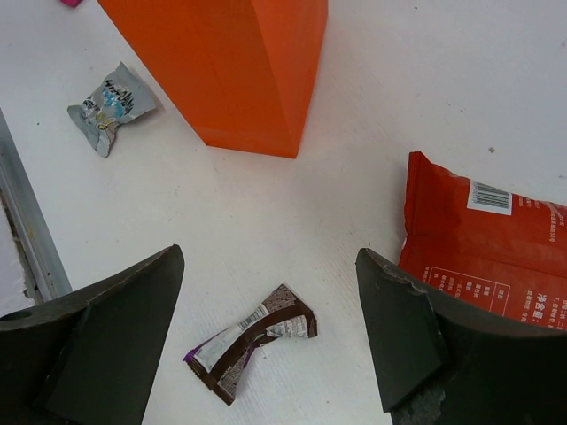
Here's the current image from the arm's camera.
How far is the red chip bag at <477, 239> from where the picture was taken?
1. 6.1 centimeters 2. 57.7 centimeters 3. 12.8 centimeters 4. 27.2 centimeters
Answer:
4.
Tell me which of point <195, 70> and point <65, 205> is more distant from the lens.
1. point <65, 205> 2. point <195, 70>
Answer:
1.
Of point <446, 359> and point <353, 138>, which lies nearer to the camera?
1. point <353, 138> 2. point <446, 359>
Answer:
2.
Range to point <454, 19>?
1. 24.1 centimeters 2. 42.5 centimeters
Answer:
2.
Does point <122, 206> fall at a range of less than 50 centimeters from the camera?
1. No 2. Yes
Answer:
2.
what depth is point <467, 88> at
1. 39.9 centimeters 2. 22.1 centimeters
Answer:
1.
